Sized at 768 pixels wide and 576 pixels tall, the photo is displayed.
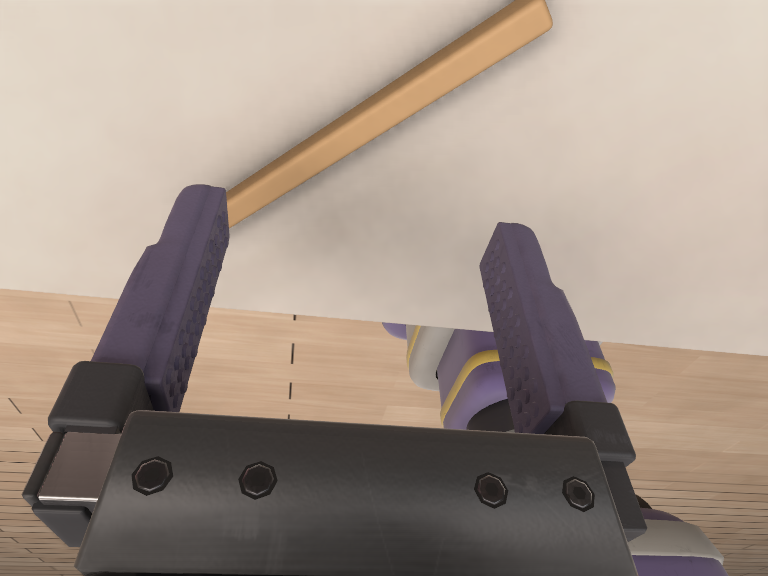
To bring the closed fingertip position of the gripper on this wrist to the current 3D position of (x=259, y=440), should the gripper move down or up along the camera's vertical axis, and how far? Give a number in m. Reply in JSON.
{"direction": "down", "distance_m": 0.036}

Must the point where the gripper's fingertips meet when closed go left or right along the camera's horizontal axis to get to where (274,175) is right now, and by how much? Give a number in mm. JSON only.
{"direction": "left", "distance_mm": 33}

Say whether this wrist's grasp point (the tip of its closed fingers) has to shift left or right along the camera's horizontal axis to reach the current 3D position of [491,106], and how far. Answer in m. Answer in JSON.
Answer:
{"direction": "right", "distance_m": 0.042}

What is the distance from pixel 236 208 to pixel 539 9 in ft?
0.39

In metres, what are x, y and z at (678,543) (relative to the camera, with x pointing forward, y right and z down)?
(0.348, 0.211, 0.183)

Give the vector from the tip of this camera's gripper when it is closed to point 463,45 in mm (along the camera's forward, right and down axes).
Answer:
(13, 29, -55)

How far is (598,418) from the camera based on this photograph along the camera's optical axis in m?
0.09

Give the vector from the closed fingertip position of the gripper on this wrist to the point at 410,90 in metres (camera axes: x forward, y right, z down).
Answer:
(0.020, 0.014, -0.045)

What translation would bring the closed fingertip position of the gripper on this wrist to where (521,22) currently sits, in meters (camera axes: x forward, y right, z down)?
(0.007, 0.044, -0.058)

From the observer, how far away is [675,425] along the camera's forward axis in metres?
2.06

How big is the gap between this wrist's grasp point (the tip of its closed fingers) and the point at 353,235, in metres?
0.08

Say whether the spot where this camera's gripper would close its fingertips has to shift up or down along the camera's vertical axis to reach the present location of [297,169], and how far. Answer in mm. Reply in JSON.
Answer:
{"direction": "up", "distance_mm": 26}

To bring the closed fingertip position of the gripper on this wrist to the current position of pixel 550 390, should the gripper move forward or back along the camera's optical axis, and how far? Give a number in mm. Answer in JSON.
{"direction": "back", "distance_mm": 36}

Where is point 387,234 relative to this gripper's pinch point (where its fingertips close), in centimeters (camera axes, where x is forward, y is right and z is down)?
(7.7, 0.7, -0.7)

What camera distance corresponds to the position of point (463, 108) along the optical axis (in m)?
0.17

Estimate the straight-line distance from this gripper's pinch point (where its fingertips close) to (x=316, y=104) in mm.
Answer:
59

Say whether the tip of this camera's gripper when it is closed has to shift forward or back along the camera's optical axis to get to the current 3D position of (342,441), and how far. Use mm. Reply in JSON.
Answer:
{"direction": "back", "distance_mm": 61}

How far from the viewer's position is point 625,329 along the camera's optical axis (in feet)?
0.86
